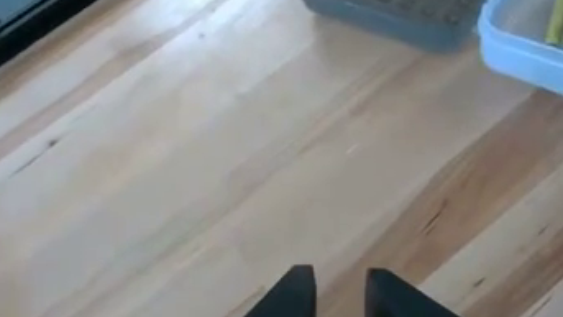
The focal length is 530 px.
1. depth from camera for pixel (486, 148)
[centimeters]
30.6
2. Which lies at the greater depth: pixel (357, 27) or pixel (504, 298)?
pixel (357, 27)
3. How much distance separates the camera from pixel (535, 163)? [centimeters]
29.3
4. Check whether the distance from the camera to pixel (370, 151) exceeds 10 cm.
yep
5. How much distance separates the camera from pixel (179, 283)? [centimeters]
30.5
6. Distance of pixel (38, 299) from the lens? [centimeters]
32.2
